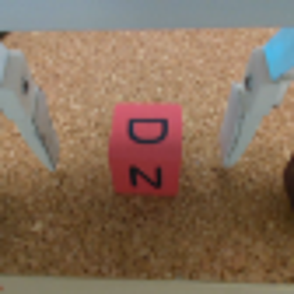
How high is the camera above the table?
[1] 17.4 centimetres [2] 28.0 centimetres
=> 1
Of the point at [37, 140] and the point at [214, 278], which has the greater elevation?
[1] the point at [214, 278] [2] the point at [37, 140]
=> 2
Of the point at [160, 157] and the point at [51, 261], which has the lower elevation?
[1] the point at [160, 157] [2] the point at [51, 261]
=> 2
